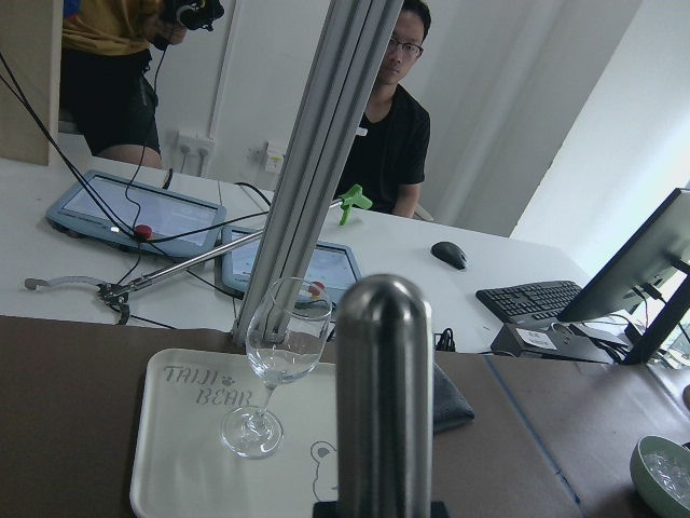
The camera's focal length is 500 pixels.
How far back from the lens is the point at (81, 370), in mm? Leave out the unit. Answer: 557
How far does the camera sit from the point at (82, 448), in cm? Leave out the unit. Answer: 48.2
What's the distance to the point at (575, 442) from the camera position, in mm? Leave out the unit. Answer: 743
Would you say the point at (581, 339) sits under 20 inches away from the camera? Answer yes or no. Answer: No
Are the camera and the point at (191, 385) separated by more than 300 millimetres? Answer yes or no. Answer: Yes
